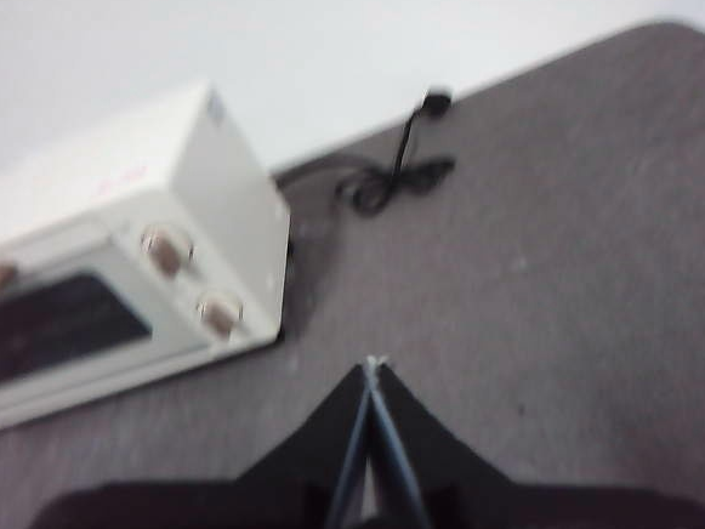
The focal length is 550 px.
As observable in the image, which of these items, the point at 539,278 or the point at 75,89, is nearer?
the point at 539,278

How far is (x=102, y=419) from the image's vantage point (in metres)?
0.534

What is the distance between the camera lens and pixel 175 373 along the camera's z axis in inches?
21.41

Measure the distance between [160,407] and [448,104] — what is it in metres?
0.518

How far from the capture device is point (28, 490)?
500mm

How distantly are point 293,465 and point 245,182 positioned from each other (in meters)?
0.481

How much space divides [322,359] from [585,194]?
0.294 meters

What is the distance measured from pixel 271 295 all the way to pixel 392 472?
42.1 cm

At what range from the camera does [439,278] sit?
1.668 feet

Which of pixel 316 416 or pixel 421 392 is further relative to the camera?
pixel 421 392

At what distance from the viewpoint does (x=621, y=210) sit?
0.483 meters

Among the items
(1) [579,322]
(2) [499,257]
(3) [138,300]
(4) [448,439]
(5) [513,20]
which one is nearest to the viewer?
(4) [448,439]

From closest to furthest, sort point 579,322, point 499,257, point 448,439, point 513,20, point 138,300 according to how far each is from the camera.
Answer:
point 448,439, point 579,322, point 138,300, point 499,257, point 513,20

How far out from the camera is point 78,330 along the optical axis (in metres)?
0.472

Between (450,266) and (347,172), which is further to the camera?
(347,172)

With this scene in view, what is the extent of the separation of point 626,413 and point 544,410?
51mm

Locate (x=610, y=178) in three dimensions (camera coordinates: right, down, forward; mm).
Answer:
(248, -82, 520)

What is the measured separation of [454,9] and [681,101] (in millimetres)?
297

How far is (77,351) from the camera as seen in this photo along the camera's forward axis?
1.603 ft

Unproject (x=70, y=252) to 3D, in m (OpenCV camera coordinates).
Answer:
(-0.210, -0.009, 0.418)

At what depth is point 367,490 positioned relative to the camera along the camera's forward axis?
375 millimetres

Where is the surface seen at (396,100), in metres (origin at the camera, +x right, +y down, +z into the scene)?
(0.062, -0.233, 0.776)

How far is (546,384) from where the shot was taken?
15.21 inches
